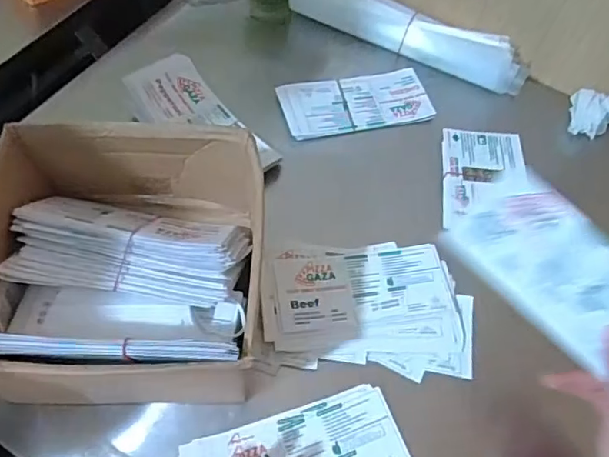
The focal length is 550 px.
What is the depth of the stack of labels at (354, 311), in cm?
46.0
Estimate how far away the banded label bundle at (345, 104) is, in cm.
57.9
